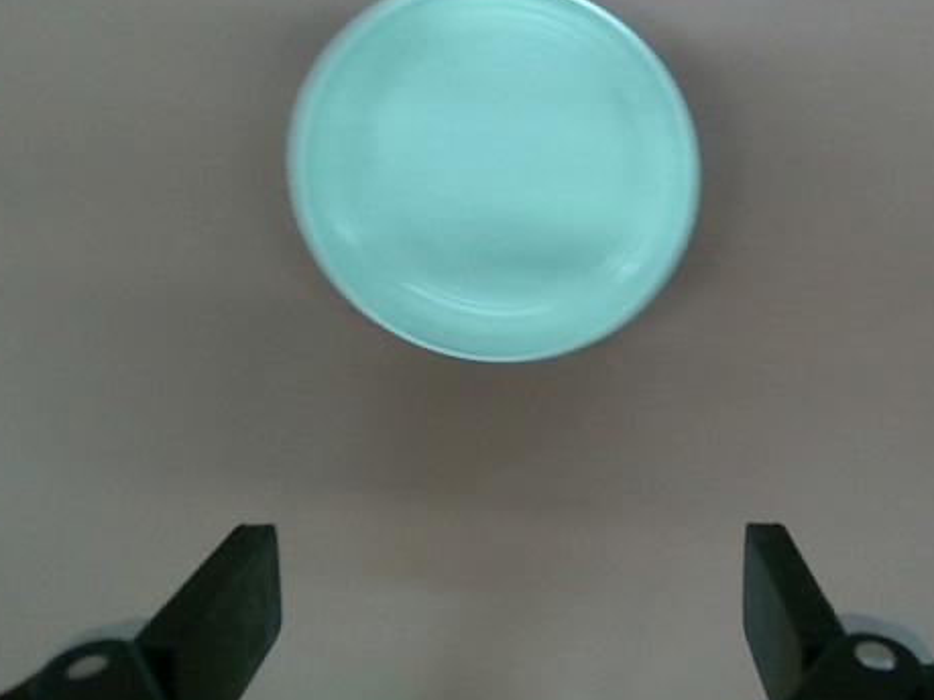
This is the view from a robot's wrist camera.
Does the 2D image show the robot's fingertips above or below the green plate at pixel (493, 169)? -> In the 2D image, the robot's fingertips are below the green plate at pixel (493, 169).
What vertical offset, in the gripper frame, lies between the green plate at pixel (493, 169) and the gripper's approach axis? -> Moving 78 mm up aligns it.
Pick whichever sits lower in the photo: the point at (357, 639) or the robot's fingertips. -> The point at (357, 639) is lower in the photo.
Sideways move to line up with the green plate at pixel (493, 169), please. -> That's 26 mm to the left.
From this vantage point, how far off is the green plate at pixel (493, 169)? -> Roughly 409 mm from the viewpoint.
